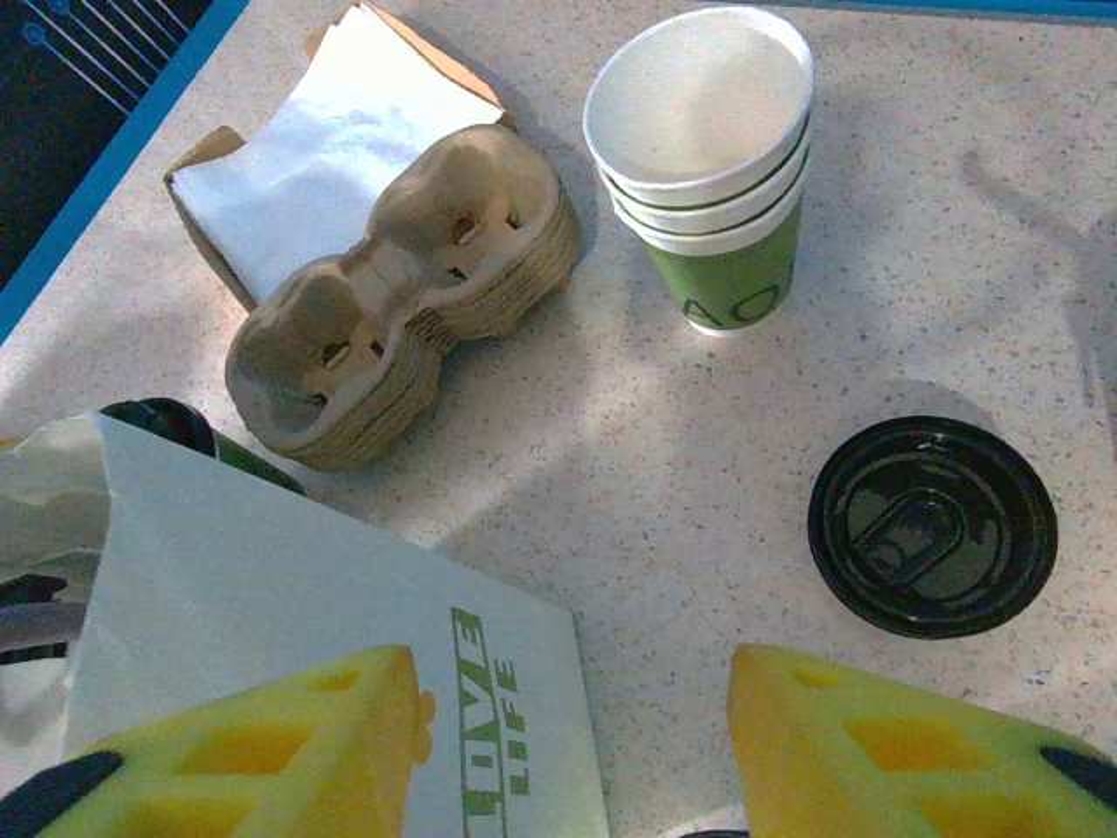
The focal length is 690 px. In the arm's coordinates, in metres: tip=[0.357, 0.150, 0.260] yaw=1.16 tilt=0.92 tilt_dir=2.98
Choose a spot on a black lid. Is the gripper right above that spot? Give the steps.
Black lid: pixel (932, 528)
Going straight down, the gripper lands at: (737, 717)
Offset right in the image ≈ 0.091 m
Offset up in the image ≈ 0.072 m
Image right, in the arm's axes = (cos(yaw), sin(yaw)) = (cos(1.16), sin(1.16)) = (0.399, 0.917)
Image up, in the arm's axes = (-sin(yaw), cos(yaw)) = (-0.917, 0.399)
Move = offset right × image right + offset up × image up = 0.091 × (0.399, 0.917) + 0.072 × (-0.917, 0.399) = (-0.030, 0.112) m
New position = tip + move = (0.357, 0.150) + (-0.030, 0.112) = (0.327, 0.262) m
Length of the move = √((-0.030)² + 0.112²) = 0.116 m
Lined up (within 0.02 m)? 0.116 ≥ 0.02, so no
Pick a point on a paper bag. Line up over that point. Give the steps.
Paper bag: pixel (234, 583)
Going straight down, the gripper lands at: (737, 717)
Offset right in the image ≈ -0.083 m
Offset up in the image ≈ 0.023 m
Image right, in the arm's axes = (cos(yaw), sin(yaw)) = (cos(1.16), sin(1.16)) = (0.399, 0.917)
Image up, in the arm's axes = (-sin(yaw), cos(yaw)) = (-0.917, 0.399)
Move = offset right × image right + offset up × image up = -0.083 × (0.399, 0.917) + 0.023 × (-0.917, 0.399) = (-0.054, -0.067) m
New position = tip + move = (0.357, 0.150) + (-0.054, -0.067) = (0.303, 0.083) m
Length of the move = √((-0.054)² + (-0.067)²) = 0.086 m
Lined up to begin with (within 0.02 m)? 0.086 ≥ 0.02, so no
